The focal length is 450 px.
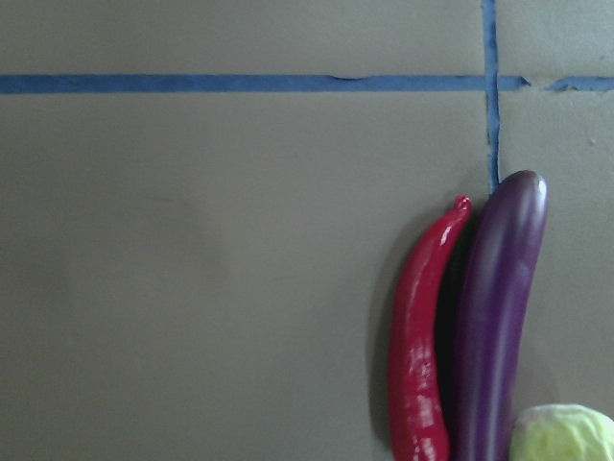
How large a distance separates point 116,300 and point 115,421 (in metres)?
0.068

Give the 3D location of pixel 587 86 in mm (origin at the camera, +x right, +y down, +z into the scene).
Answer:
(199, -104, 316)

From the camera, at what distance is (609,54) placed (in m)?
0.320

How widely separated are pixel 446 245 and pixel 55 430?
24.7 centimetres

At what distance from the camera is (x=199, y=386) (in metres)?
0.260

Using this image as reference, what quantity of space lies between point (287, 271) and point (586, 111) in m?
0.243

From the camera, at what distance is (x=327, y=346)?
0.277 m

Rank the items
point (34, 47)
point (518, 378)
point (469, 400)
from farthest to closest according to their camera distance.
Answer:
point (518, 378) > point (469, 400) > point (34, 47)

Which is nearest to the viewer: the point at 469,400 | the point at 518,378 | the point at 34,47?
the point at 34,47

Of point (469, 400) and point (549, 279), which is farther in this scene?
point (549, 279)

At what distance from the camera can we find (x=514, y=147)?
30.4 centimetres

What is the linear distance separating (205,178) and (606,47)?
0.980 feet

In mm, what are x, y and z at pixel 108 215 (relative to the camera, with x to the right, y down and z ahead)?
(-109, -10, 244)

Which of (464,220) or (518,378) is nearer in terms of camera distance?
(464,220)

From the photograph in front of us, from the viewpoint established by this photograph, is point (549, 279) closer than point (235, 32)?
No

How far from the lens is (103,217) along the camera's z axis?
24.4 cm

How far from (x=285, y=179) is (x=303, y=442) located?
0.531 feet

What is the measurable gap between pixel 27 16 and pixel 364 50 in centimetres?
18.7

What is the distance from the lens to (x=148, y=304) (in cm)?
25.1

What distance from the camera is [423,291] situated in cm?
26.8

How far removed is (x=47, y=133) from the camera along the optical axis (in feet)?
0.775

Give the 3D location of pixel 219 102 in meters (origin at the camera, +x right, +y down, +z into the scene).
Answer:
(-0.051, -0.075, 0.256)

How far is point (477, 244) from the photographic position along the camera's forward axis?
27.3 cm
